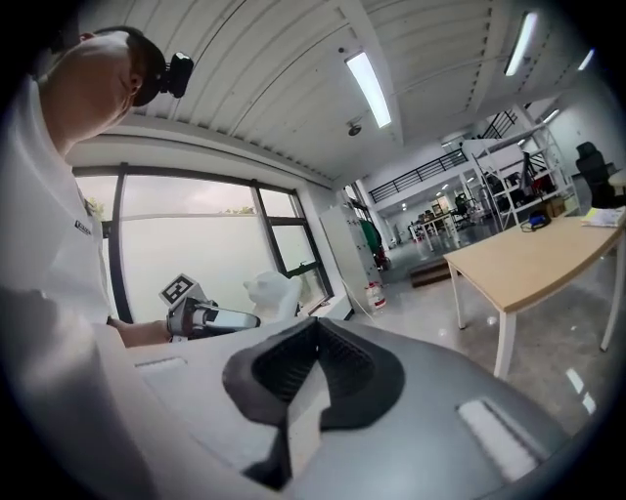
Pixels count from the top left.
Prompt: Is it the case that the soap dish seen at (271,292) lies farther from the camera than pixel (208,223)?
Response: nope

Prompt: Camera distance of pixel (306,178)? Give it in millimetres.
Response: 2622 millimetres

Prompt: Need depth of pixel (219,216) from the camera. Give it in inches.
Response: 58.5 inches

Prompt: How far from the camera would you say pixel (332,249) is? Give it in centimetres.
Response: 238.0 centimetres

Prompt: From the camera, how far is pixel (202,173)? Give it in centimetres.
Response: 138.9 centimetres

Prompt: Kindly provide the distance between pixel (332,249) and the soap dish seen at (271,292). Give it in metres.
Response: 2.204 metres

